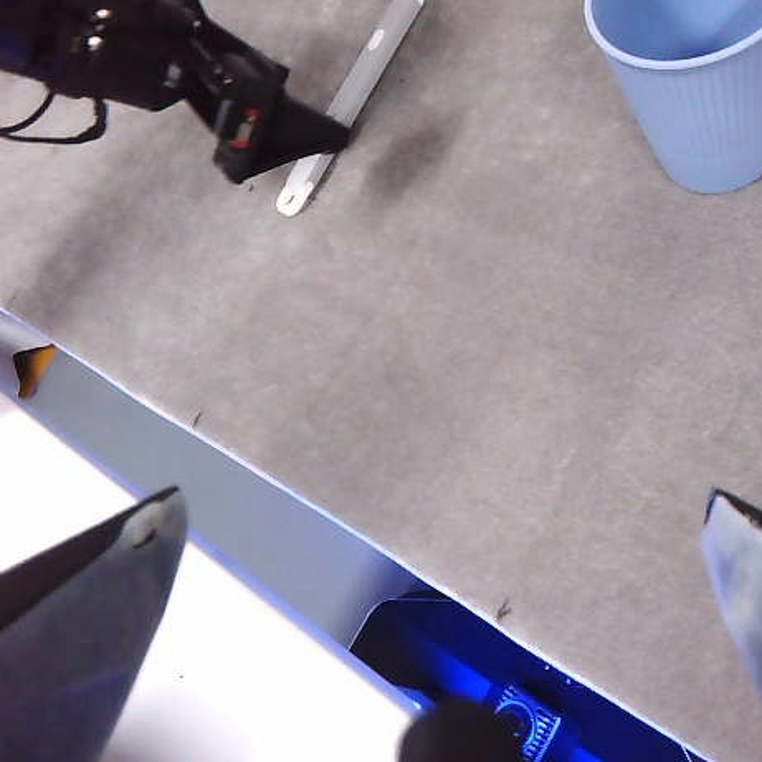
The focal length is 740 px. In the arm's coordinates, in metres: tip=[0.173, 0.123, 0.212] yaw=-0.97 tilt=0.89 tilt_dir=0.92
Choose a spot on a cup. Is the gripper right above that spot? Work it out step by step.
Cup: at (721, 96)
Where the gripper would land: (625, 635)
Offset right in the picture ≈ 0.068 m
Offset up in the picture ≈ 0.180 m
Picture right, in the arm's axes = (cos(yaw), sin(yaw)) = (cos(-0.97), sin(-0.97)) = (0.565, -0.825)
Picture up, in the arm's axes = (-sin(yaw), cos(yaw)) = (0.825, 0.565)
Move = offset right × picture right + offset up × picture up = 0.068 × (0.565, -0.825) + 0.180 × (0.825, 0.565) = (0.187, 0.046) m
New position = tip + move = (0.173, 0.123) + (0.187, 0.046) = (0.360, 0.169) m
Distance to move = √(0.187² + 0.046²) = 0.193 m
Lined up (within 0.02 m)? 0.193 ≥ 0.02, so no
